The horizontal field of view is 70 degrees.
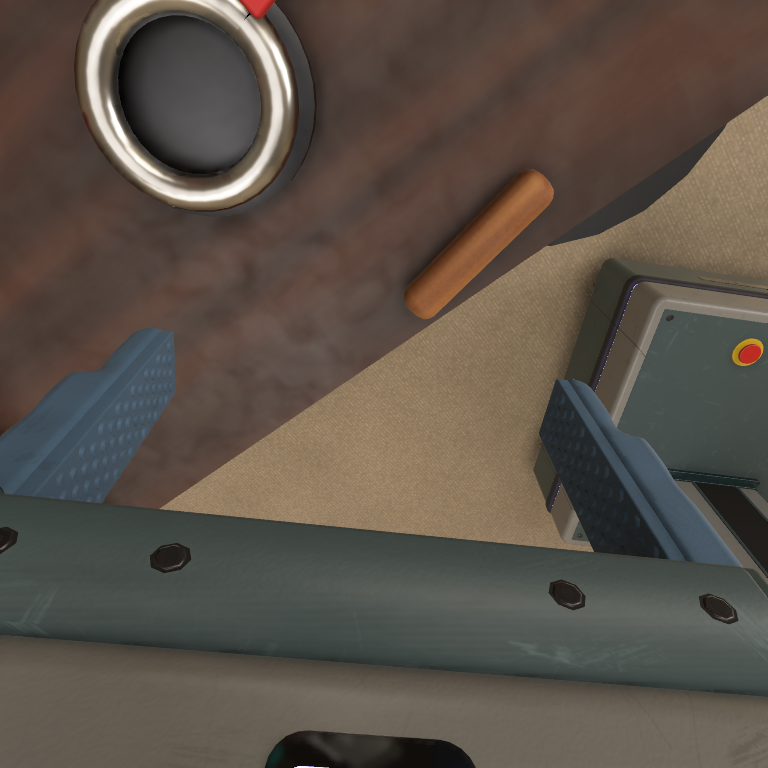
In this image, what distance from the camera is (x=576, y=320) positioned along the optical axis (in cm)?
113.1

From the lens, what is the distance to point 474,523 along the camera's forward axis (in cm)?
138.6

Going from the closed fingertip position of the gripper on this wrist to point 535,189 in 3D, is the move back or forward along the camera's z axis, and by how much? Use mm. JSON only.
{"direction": "forward", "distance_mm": 118}

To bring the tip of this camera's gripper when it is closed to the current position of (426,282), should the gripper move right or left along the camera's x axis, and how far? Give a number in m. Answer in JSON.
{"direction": "right", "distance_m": 0.029}

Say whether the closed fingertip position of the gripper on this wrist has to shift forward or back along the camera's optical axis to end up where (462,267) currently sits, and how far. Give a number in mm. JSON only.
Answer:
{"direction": "forward", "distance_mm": 137}

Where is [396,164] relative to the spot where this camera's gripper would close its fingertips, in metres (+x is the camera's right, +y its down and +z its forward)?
(0.012, -0.118, 0.132)

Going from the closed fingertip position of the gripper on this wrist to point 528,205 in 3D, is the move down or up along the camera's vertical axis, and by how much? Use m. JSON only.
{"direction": "up", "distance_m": 0.093}

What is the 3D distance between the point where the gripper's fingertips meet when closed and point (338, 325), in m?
0.18

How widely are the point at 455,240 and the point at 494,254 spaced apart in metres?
0.02

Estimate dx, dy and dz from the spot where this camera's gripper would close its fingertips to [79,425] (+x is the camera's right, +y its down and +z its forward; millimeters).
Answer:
(-56, 8, -53)

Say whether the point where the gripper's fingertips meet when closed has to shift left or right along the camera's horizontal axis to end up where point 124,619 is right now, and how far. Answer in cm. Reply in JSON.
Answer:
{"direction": "left", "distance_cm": 2.3}

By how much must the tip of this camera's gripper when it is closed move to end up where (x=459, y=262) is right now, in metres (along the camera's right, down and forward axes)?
(0.046, -0.066, 0.135)

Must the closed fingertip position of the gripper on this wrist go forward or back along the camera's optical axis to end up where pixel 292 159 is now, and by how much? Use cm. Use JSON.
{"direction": "forward", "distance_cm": 11.6}

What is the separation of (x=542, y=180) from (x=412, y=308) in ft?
0.31

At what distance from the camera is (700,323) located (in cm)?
85.7

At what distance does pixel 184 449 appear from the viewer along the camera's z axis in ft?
1.25

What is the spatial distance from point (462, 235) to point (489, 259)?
0.77 inches

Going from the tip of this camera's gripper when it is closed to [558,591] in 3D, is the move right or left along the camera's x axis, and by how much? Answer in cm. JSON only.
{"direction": "right", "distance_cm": 2.8}

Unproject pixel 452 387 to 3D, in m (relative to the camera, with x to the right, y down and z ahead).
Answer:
(0.149, 0.008, 1.203)

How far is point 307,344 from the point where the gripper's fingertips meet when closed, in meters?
0.19
